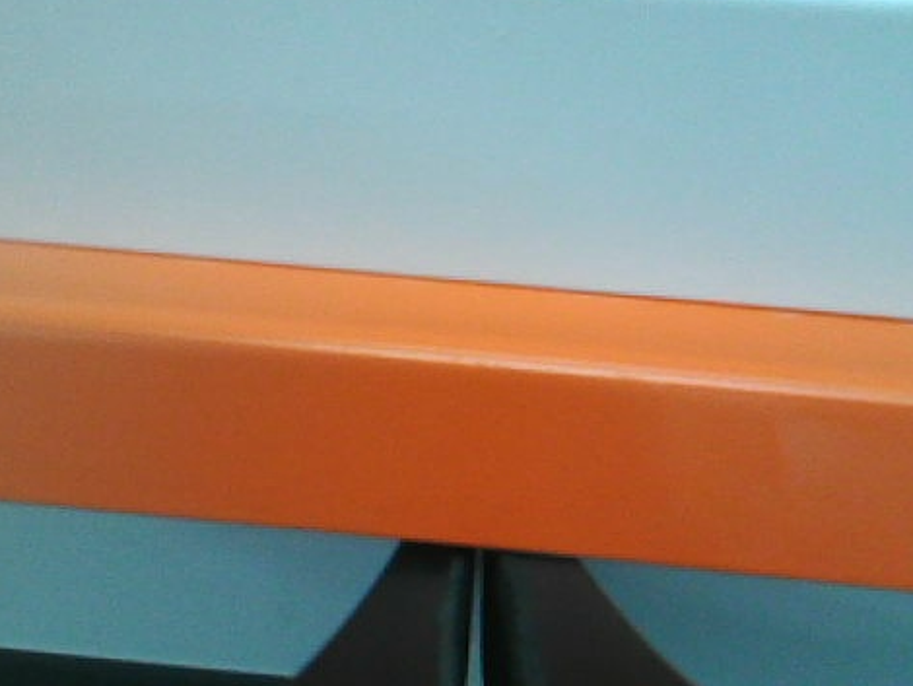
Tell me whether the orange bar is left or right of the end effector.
right
